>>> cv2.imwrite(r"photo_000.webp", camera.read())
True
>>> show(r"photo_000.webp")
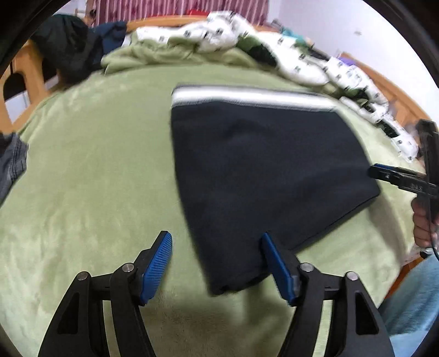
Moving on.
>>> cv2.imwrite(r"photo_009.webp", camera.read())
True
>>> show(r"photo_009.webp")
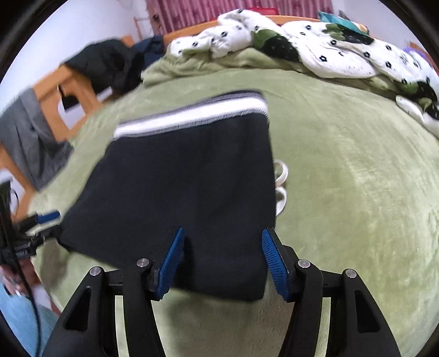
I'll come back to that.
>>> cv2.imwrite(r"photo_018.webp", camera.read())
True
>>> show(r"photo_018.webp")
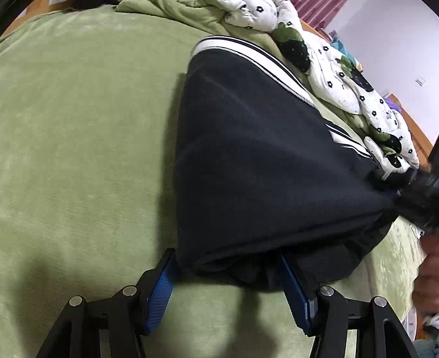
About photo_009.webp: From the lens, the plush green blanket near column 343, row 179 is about 18.1 centimeters away.
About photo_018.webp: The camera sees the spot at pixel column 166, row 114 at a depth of 18.1 centimeters.
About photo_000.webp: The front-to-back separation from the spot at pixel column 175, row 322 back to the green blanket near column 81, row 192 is 5.8 centimeters.
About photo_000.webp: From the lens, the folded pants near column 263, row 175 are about 16.1 centimeters away.
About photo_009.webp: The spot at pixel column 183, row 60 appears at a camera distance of 56.4 centimeters.
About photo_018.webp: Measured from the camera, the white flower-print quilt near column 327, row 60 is 62.0 centimeters away.
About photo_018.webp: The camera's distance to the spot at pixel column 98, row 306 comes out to 6.1 centimeters.
